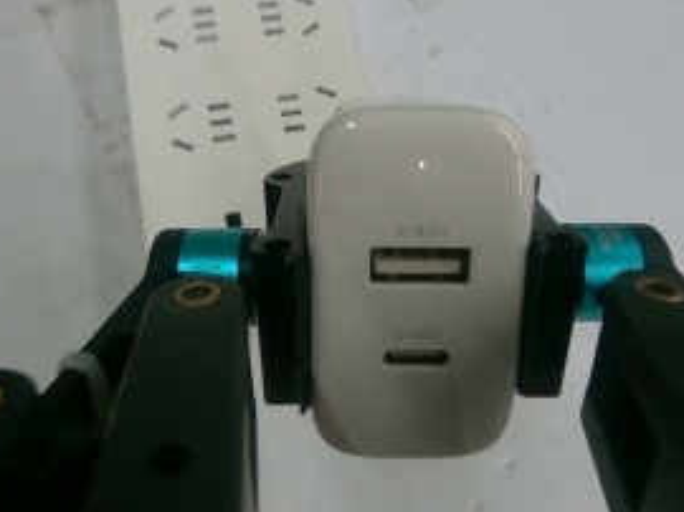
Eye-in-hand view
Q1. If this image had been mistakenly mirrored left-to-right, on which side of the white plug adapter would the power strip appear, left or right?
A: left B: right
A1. B

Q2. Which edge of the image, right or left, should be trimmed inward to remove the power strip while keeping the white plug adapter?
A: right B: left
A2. B

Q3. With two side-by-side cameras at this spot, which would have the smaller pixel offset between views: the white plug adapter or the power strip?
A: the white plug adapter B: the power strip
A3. B

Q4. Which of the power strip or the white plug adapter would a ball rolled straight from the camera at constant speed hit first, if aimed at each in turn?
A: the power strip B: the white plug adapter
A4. B

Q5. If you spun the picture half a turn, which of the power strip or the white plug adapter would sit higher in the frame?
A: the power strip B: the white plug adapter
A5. B

